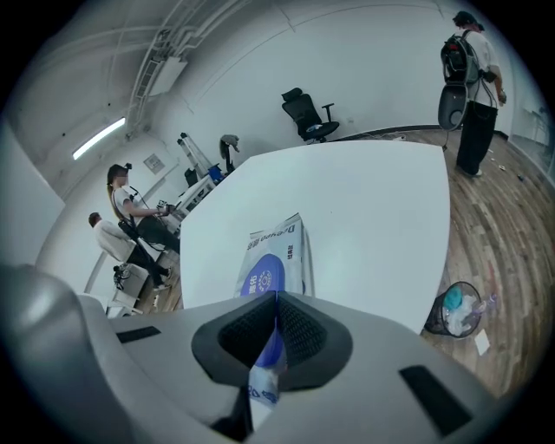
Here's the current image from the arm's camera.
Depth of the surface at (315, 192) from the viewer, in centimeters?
25.9
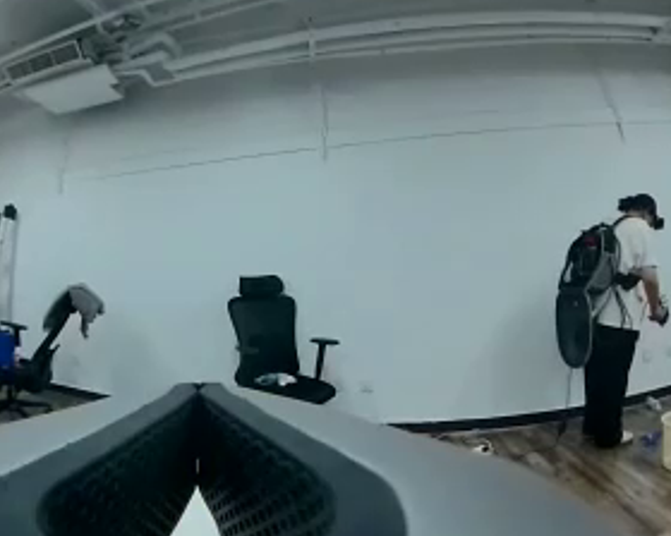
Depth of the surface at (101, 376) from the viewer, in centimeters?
263.9
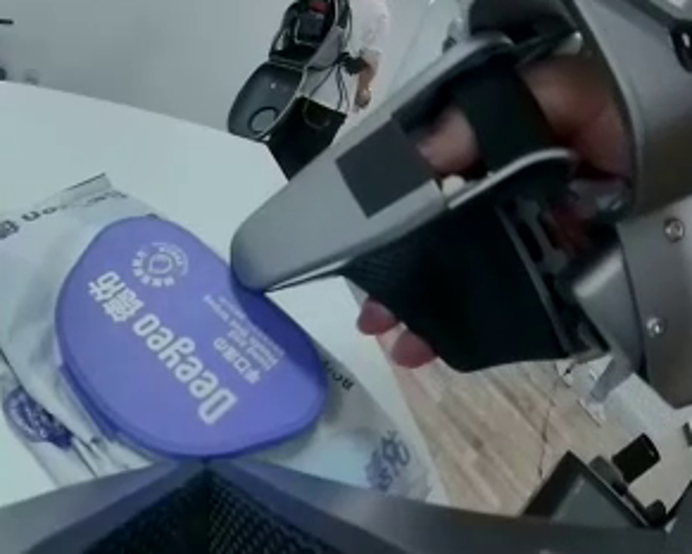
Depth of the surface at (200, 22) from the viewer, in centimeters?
225.3
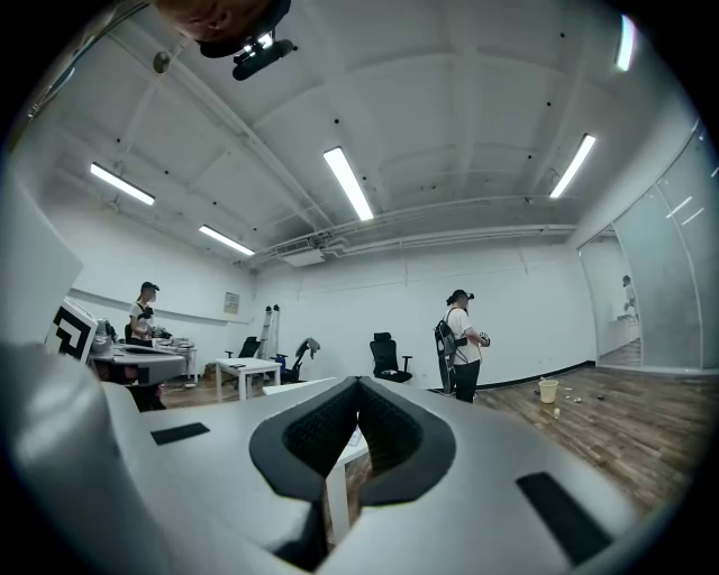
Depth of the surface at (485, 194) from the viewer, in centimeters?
275.3
